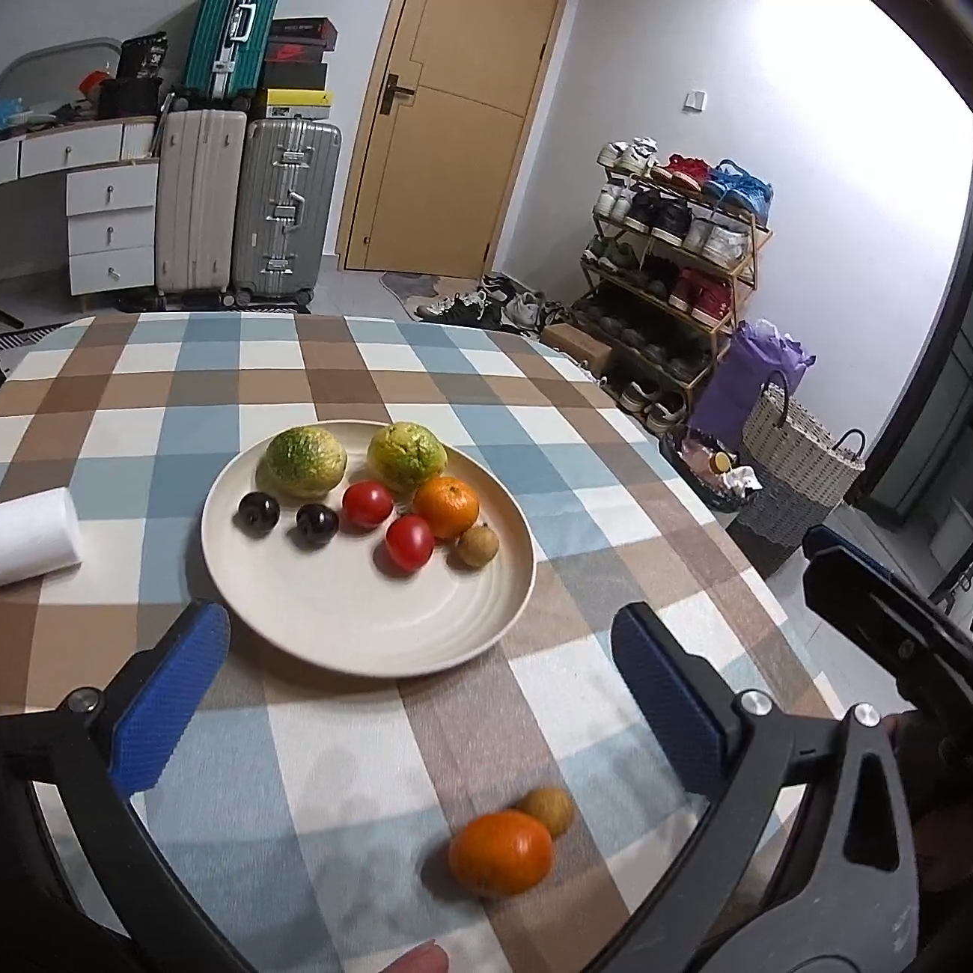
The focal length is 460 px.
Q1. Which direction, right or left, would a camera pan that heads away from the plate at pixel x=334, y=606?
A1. right

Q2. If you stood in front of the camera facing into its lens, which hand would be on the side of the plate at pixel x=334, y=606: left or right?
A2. right

